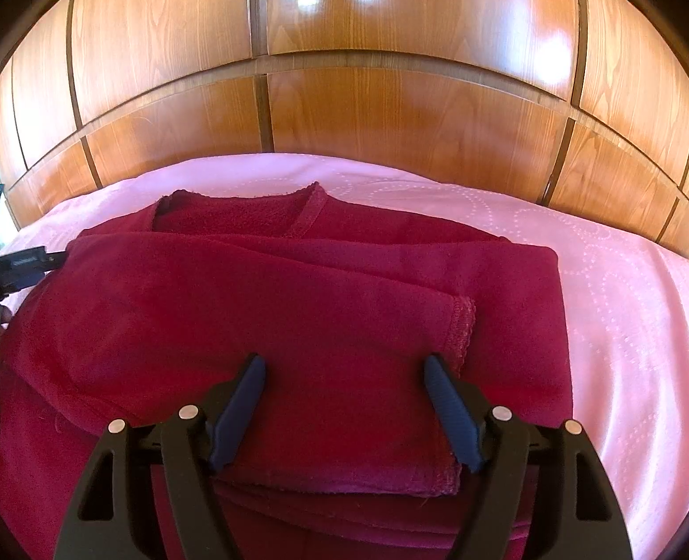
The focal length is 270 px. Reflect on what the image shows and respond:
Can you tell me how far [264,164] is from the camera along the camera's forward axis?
29.5 cm

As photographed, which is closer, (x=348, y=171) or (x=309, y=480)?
(x=309, y=480)

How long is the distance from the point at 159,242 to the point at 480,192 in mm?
308

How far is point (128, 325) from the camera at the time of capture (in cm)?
11.1

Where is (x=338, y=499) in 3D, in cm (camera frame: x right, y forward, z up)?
(-0.2, 7.6, -8.0)

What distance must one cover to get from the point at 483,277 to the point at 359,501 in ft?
0.41

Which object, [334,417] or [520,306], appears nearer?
[334,417]

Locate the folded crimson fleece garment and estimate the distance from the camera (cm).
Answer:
(273,305), 12.5 cm

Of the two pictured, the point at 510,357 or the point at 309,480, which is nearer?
the point at 309,480

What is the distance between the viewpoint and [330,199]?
0.19 meters

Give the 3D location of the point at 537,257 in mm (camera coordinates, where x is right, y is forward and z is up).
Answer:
(123, 143, 16)

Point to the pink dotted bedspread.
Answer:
[609, 270]

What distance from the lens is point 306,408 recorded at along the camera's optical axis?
98mm

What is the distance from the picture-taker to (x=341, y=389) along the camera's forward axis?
0.340 feet

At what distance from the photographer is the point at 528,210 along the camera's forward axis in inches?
9.83

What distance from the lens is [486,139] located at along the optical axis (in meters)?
0.28

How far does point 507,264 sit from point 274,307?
131 mm

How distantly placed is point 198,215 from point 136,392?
5.97 inches

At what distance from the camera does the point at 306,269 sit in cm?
13.4
